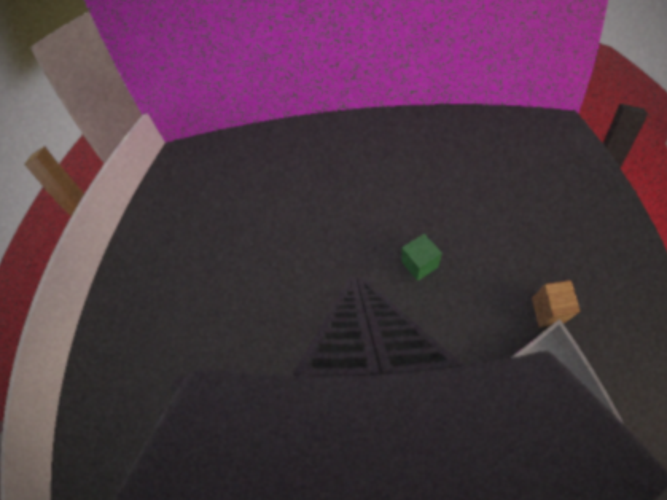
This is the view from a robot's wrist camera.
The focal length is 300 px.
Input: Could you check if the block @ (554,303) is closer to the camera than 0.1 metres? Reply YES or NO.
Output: NO
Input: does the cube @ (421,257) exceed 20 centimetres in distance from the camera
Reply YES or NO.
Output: YES
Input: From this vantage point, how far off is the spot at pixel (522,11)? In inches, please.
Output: Around 14.6 inches.
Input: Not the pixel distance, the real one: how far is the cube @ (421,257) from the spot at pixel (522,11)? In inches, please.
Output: About 21.9 inches.
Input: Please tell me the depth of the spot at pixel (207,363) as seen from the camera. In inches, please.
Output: The camera is 14.4 inches from the spot at pixel (207,363).
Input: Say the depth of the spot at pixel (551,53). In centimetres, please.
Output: Depth: 42.9 centimetres.
